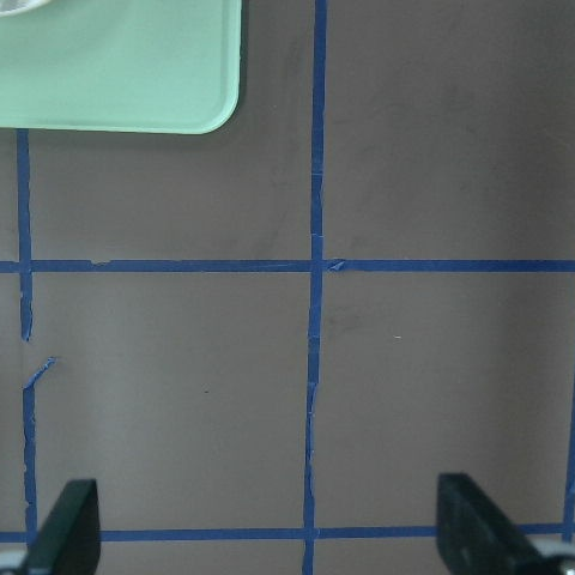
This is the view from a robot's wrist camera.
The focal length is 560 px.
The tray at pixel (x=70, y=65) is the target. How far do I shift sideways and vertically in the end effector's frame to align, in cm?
left by 13.8 cm, then up by 20.7 cm
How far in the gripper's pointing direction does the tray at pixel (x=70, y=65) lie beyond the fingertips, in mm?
309 mm
